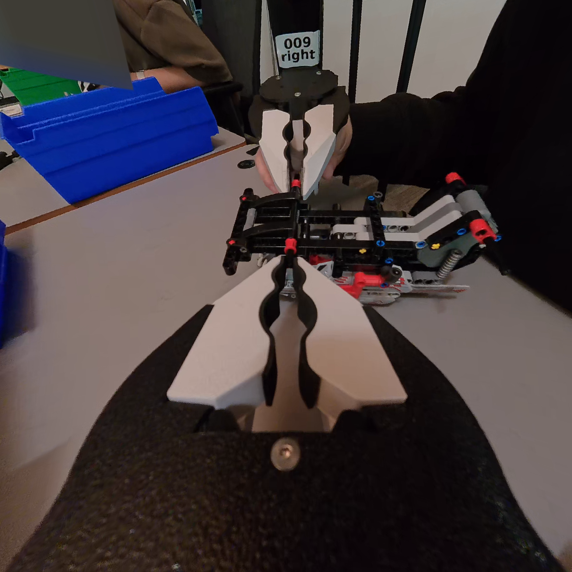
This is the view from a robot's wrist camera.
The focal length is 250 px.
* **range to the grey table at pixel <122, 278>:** 0.27 m.
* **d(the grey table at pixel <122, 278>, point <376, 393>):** 0.30 m.
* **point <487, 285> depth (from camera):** 0.22 m.
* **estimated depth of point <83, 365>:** 0.21 m.
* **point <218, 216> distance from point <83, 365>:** 0.22 m.
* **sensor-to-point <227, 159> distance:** 0.45 m.
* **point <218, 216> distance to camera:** 0.34 m.
